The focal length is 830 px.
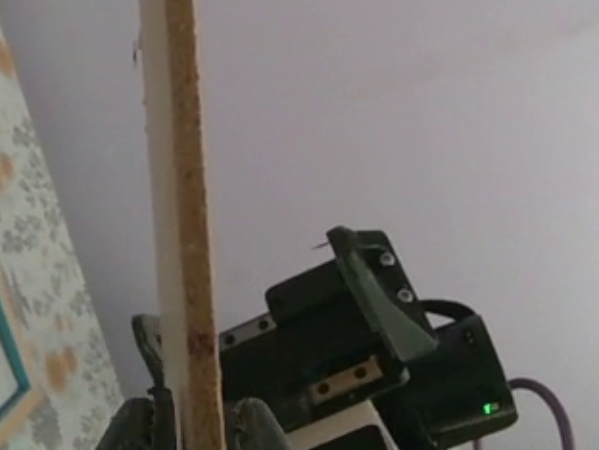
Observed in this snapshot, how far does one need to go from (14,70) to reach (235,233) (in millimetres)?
318

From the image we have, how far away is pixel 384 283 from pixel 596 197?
574 mm

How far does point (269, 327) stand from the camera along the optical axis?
44.3 centimetres

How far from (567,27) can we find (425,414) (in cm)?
55.6

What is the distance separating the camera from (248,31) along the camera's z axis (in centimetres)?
91.5

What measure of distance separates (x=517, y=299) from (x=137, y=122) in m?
0.456

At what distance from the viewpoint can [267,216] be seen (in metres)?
0.942

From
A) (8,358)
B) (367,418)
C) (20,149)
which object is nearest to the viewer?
(367,418)

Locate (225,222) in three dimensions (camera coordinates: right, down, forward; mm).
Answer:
(-86, -4, 946)

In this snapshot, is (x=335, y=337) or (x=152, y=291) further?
(x=152, y=291)

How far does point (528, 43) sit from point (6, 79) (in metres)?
0.556

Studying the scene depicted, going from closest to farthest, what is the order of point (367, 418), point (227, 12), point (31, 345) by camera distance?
1. point (367, 418)
2. point (31, 345)
3. point (227, 12)

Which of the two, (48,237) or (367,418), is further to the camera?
(48,237)

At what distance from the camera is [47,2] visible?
0.917 meters

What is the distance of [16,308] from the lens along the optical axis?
28.69 inches

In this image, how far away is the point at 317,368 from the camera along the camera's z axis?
426 mm

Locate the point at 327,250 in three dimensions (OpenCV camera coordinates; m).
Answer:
(0.027, 0.027, 0.939)

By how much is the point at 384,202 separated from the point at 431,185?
5.2cm

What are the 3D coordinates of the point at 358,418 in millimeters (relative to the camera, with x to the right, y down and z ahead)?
(26, 92, 420)

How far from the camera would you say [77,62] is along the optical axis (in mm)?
922

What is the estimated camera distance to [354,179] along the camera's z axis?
3.061ft

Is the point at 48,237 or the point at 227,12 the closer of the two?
the point at 48,237

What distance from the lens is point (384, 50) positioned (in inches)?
35.90
